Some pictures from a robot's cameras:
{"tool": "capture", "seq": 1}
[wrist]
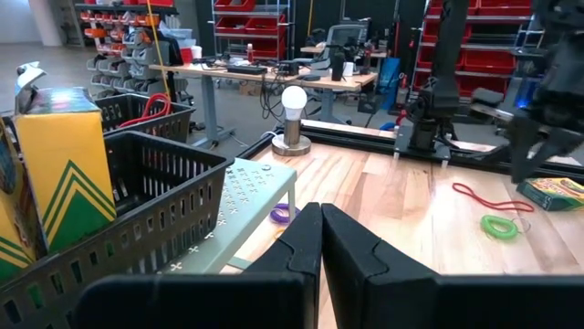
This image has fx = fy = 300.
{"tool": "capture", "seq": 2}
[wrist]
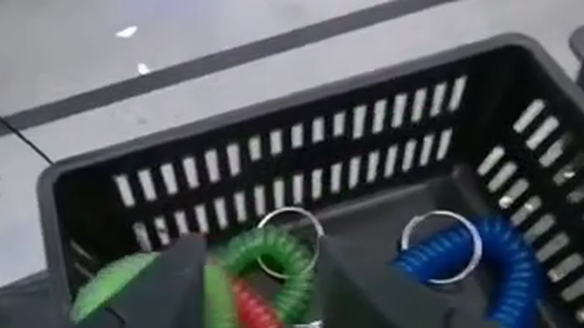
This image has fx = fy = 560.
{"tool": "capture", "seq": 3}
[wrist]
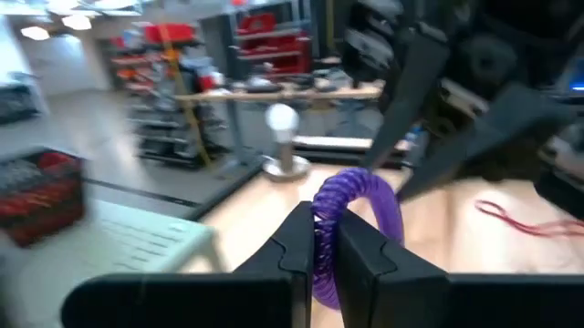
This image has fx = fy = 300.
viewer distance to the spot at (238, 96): 2.241 m
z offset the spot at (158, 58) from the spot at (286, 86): 0.355 m
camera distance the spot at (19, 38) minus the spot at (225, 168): 1.711 m
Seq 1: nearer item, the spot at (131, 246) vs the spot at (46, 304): the spot at (46, 304)
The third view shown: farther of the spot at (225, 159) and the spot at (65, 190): the spot at (225, 159)
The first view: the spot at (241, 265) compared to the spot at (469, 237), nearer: the spot at (241, 265)
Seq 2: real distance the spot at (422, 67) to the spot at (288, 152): 0.048 m
